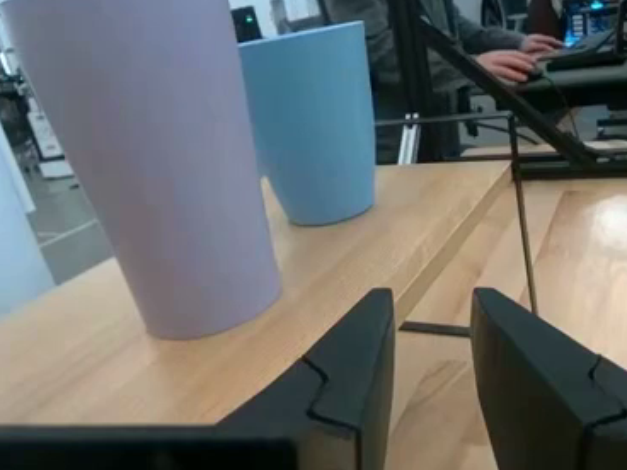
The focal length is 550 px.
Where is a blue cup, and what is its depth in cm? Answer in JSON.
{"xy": [307, 67], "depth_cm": 26.6}
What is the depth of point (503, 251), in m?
0.581
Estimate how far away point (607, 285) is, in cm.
48.1
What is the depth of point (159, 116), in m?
0.181
